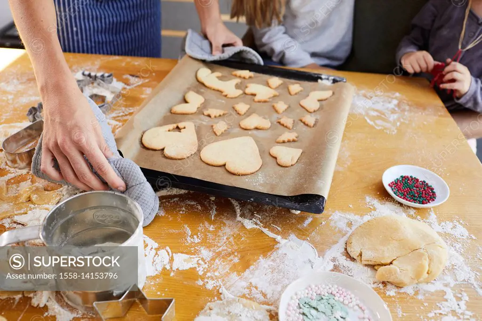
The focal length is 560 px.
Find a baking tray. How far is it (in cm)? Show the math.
Pixel: (238, 192)
Edge pixels: (211, 194), (333, 76)
Size in the image = √((333 - 211)² + (194 - 76)²) = 170 px
Physical size ≈ 24.7 cm
Depth = focal length · physical size / size in the image = 560 · 24.7 / 170 = 81.4 cm
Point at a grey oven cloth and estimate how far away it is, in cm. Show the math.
Pixel: (119, 168)
Edge pixels: (40, 136), (158, 198)
Size in the image = √((158 - 40)² + (198 - 136)²) = 133 px
Physical size ≈ 18.5 cm
Depth = focal length · physical size / size in the image = 560 · 18.5 / 133 = 77.9 cm
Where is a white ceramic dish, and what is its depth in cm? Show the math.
Pixel: (420, 176)
Edge pixels: (383, 173), (449, 194)
Size in the image = √((449 - 383)² + (194 - 173)²) = 69 px
Physical size ≈ 11.1 cm
Depth = focal length · physical size / size in the image = 560 · 11.1 / 69 = 90.1 cm
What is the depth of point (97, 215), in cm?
70.4
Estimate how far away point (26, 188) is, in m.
0.833
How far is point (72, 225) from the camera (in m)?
0.693
